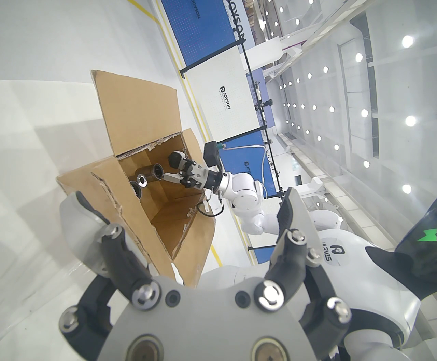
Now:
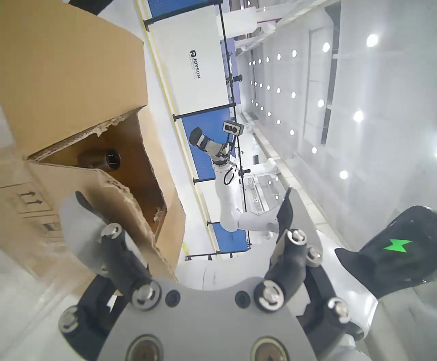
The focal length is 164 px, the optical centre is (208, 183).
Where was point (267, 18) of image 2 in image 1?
[292, 44]
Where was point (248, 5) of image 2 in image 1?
[271, 36]
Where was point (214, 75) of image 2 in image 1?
[244, 104]
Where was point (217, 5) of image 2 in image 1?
[240, 45]
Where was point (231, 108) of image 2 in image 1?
[263, 130]
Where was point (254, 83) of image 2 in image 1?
[287, 105]
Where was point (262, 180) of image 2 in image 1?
[309, 202]
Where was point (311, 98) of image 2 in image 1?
[352, 109]
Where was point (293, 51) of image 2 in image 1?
[324, 67]
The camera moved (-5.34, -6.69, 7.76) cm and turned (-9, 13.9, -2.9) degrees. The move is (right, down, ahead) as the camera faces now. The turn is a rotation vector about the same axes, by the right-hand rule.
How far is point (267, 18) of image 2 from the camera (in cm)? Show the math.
Same point in image 1: (292, 44)
Lens distortion: too large to triangulate
Depth by eye ~ 427.9 cm
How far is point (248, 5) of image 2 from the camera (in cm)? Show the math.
Same point in image 1: (271, 36)
Lens distortion: too large to triangulate
Depth by eye ~ 410.4 cm
